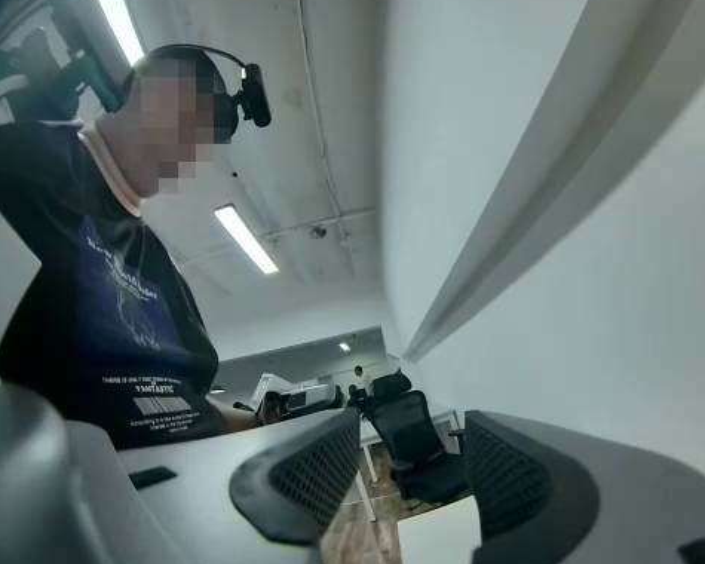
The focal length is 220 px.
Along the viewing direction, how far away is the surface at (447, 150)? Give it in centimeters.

62.7 cm

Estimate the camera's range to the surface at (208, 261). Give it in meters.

3.257 m

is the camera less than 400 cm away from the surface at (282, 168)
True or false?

True

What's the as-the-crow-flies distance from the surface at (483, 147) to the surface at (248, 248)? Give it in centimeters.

241.0 cm

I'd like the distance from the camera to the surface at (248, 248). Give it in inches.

94.7 in

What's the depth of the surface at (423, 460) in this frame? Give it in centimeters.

121.3 cm

